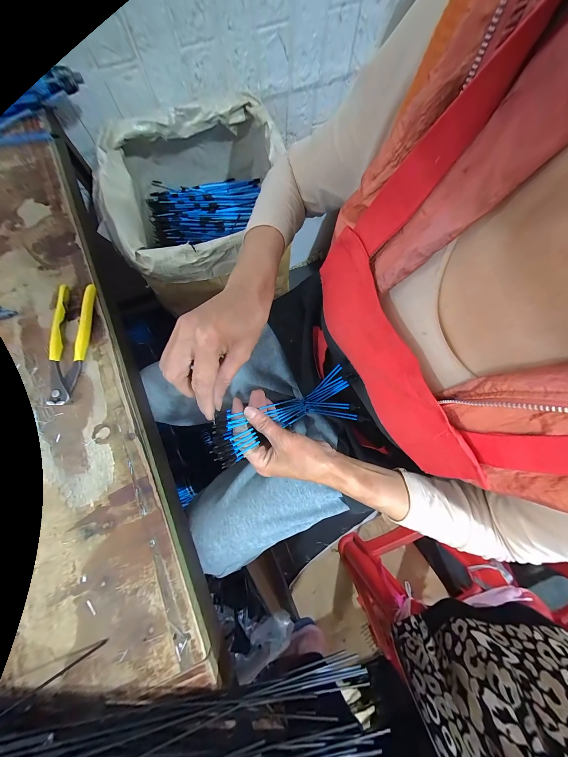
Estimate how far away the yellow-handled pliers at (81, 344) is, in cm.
32.1
